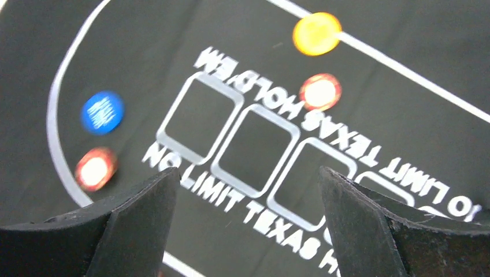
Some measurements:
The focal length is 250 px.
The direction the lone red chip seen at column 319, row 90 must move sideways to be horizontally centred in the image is left.
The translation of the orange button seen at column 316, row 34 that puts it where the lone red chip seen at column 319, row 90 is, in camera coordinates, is 0 in right, 3 in down and 0 in back.
